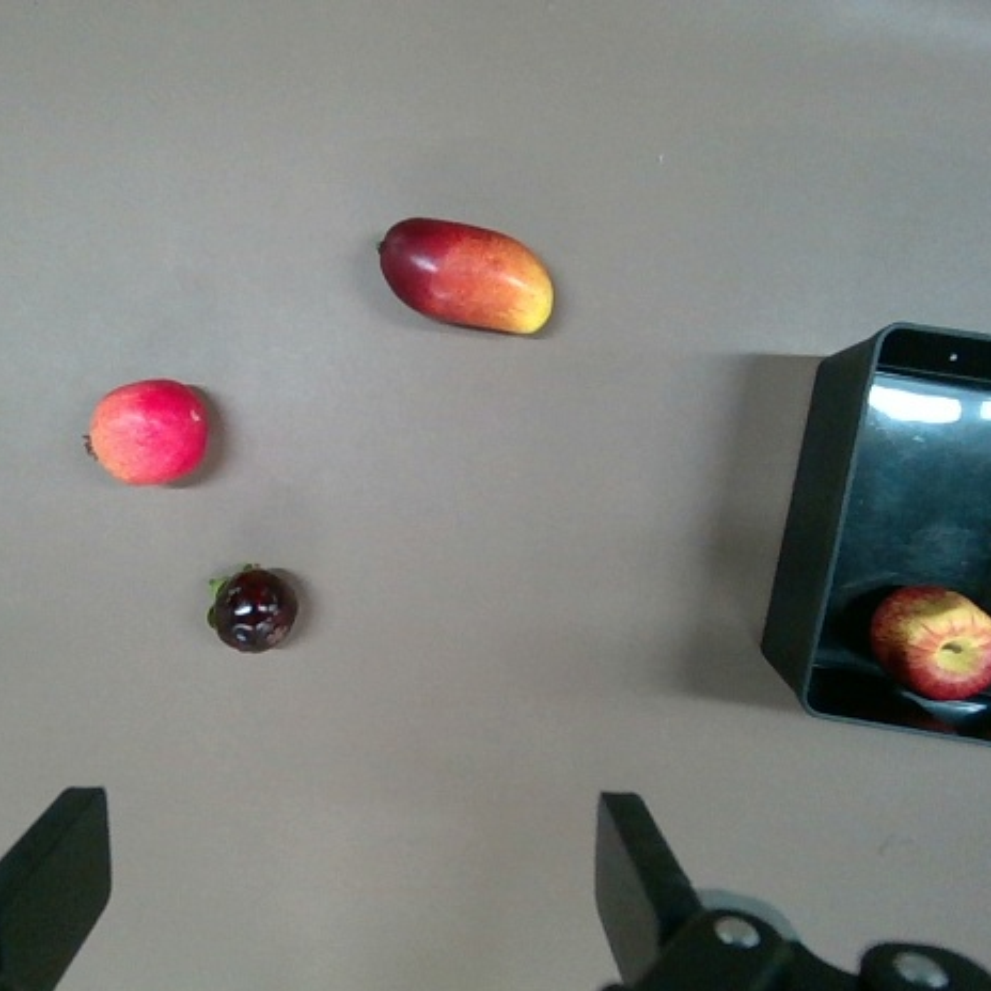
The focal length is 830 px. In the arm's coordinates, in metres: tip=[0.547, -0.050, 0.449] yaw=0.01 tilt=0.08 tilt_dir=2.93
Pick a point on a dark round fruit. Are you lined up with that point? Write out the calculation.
Dark round fruit: pixel (253, 614)
Spot straight below the gripper: (439, 562)
Offset right in the image ≈ -0.129 m
Offset up in the image ≈ -0.030 m
Image right, in the arm's axes = (cos(yaw), sin(yaw)) = (cos(0.01), sin(0.01)) = (1.000, 0.010)
Image up, in the arm's axes = (-sin(yaw), cos(yaw)) = (-0.010, 1.000)
Move = offset right × image right + offset up × image up = -0.129 × (1.000, 0.010) + (-0.030) × (-0.010, 1.000) = (-0.129, -0.031) m
Goal = tip + move = (0.547, -0.050) + (-0.129, -0.031) = (0.418, -0.081) m
Length of the move = √((-0.129)² + (-0.031)²) = 0.133 m
Lined up (within 0.02 m)? 0.133 ≥ 0.02, so no
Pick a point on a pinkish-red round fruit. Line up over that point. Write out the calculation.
Pinkish-red round fruit: pixel (148, 428)
Spot straight below the gripper: (439, 562)
Offset right in the image ≈ -0.191 m
Offset up in the image ≈ 0.100 m
Image right, in the arm's axes = (cos(yaw), sin(yaw)) = (cos(0.01), sin(0.01)) = (1.000, 0.010)
Image up, in the arm's axes = (-sin(yaw), cos(yaw)) = (-0.010, 1.000)
Move = offset right × image right + offset up × image up = -0.191 × (1.000, 0.010) + 0.100 × (-0.010, 1.000) = (-0.192, 0.098) m
Goal = tip + move = (0.547, -0.050) + (-0.192, 0.098) = (0.355, 0.048) m
Length of the move = √((-0.192)² + 0.098²) = 0.216 m
Already lined up (within 0.02 m)? 0.216 ≥ 0.02, so no
